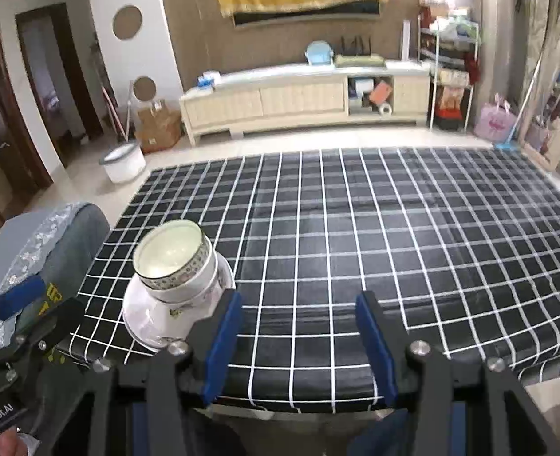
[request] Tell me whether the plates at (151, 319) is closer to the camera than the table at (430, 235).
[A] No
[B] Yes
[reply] B
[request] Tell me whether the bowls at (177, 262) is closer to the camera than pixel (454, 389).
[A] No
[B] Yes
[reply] A
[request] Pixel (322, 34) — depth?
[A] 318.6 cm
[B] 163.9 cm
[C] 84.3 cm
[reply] B
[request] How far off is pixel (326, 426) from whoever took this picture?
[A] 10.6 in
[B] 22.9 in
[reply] B
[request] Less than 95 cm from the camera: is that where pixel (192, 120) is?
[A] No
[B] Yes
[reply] A
